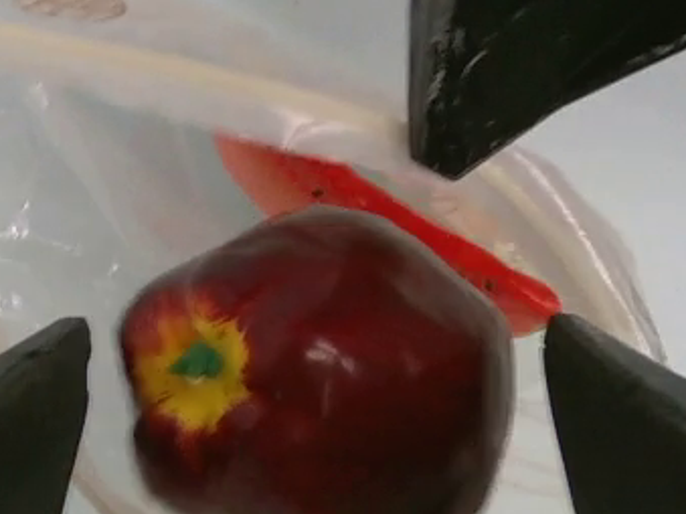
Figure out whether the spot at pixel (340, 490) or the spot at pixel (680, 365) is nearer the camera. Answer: the spot at pixel (340, 490)
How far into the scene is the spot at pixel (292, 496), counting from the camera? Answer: 0.143 meters
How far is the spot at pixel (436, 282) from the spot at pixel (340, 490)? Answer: 0.045 meters
